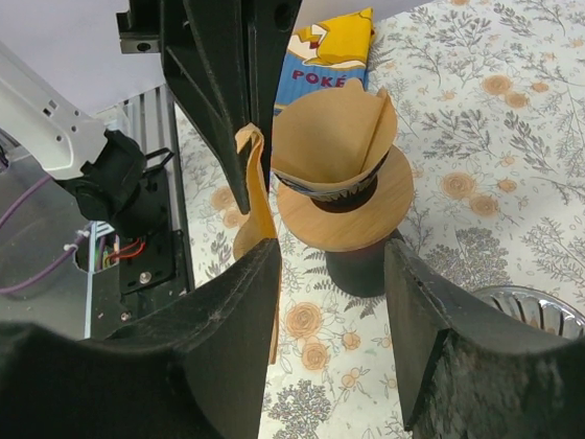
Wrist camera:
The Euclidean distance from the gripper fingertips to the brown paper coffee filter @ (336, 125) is 9 inches.
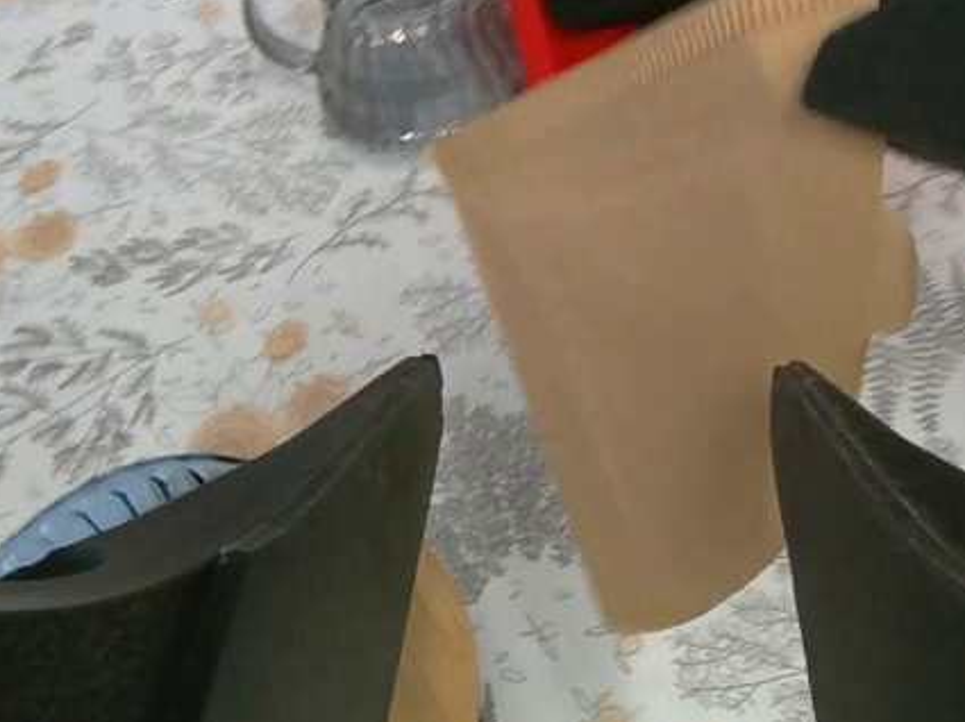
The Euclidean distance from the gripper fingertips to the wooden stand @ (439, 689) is 5 inches.
